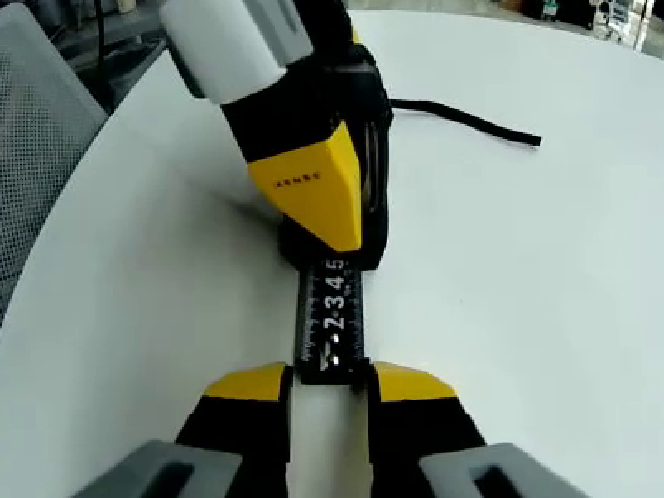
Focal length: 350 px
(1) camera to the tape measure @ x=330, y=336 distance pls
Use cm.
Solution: I'd say 12.3cm.
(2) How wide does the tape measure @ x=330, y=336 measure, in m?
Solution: 0.025m or so.
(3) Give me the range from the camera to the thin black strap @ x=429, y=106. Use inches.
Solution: It's 10.2in away.
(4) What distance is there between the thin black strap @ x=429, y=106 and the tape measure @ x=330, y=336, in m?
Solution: Roughly 0.198m in a straight line.
